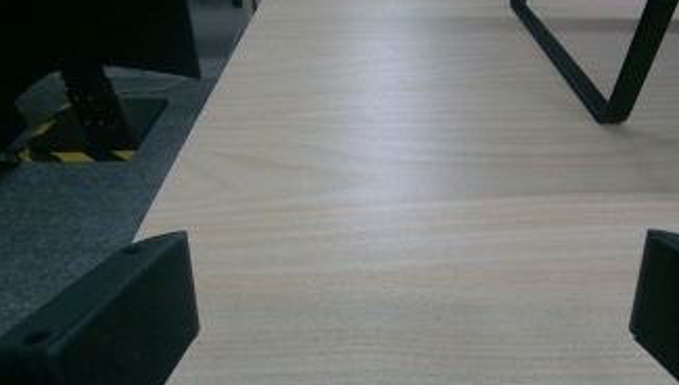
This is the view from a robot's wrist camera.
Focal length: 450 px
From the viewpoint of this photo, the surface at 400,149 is 10 inches away.
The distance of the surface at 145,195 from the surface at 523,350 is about 45 inches.
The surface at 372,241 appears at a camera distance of 8 inches.
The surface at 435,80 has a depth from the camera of 13 inches.
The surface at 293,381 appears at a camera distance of 6 inches.
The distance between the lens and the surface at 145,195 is 46 inches.
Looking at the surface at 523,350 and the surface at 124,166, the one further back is the surface at 124,166.
